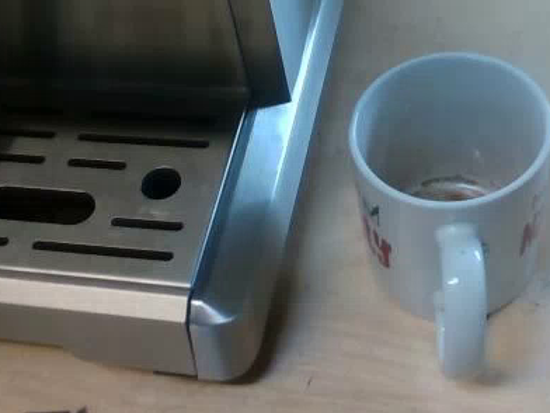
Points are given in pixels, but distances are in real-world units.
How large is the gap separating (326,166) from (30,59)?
159 millimetres

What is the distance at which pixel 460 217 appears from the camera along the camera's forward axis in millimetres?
325

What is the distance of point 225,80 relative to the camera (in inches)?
16.65

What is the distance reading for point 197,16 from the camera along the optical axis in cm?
39.3

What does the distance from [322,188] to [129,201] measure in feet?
0.356

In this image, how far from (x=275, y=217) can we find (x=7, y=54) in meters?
0.161

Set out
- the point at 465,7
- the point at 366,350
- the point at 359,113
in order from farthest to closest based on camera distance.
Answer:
the point at 465,7 → the point at 366,350 → the point at 359,113

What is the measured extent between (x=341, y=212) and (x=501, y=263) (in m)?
0.105

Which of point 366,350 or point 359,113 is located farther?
point 366,350

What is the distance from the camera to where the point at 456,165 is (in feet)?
1.379

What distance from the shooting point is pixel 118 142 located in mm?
424

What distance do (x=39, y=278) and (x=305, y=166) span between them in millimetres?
156

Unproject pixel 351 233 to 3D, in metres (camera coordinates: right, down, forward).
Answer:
(0.039, 0.014, 0.435)

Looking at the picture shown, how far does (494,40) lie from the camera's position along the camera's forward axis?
0.498 m

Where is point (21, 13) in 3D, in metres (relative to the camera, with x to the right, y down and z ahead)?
(-0.118, -0.090, 0.415)

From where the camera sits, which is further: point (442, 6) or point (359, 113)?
point (442, 6)

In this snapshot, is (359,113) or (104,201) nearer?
(359,113)

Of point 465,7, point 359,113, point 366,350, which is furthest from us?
point 465,7

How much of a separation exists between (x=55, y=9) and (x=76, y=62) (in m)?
0.034

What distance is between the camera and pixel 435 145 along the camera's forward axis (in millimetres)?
407

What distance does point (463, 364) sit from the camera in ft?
1.103

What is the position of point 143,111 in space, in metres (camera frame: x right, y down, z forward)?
(-0.064, -0.046, 0.430)

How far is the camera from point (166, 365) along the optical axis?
1.260 feet
